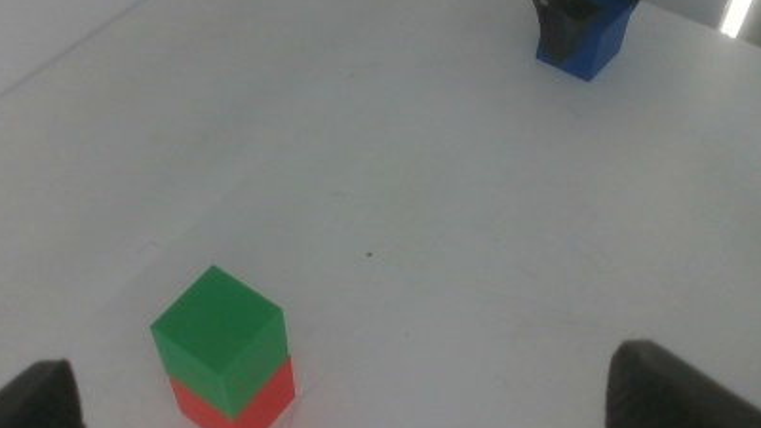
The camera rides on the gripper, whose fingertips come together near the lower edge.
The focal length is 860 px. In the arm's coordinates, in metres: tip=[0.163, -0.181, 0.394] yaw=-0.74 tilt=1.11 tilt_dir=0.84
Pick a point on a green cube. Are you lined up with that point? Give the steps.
Green cube: at (219, 330)
Where the gripper would land if it went straight down: below the picture
Error right in the picture ≈ -0.065 m
Error up in the picture ≈ 0.190 m
Picture right, in the arm's axes = (cos(yaw), sin(yaw)) = (cos(-0.74), sin(-0.74)) = (0.738, -0.674)
Picture up, in the arm's axes = (-sin(yaw), cos(yaw)) = (0.674, 0.738)
Move = error right * picture right + error up * picture up = -0.065 * (0.738, -0.674) + 0.190 * (0.674, 0.738) = (0.080, 0.184) m
Target = tip + move = (0.163, -0.181) + (0.080, 0.184) = (0.243, 0.003) m
Distance to move = sqrt(0.080^2 + 0.184^2) = 0.201 m
Lined up (within 0.02 m)? 0.201 >= 0.02, so no
